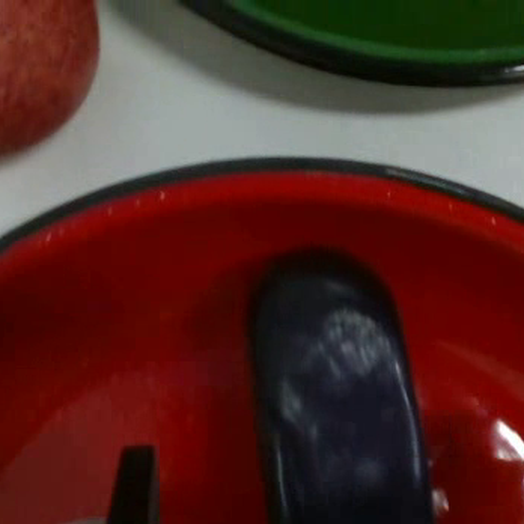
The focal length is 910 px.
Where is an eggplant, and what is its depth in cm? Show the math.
Location: (342, 428)
Endpoints: (258, 444), (419, 422)
Size in pixels = sqrt((419 - 258)^2 + (444 - 422)^2) = 162 px
True size ≈ 3.4 cm
Depth = focal length * true size / size in pixels = 910 * 3.4 / 162 = 19.1 cm
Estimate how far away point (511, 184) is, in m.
0.226
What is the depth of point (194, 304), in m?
0.220
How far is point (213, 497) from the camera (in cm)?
23.2
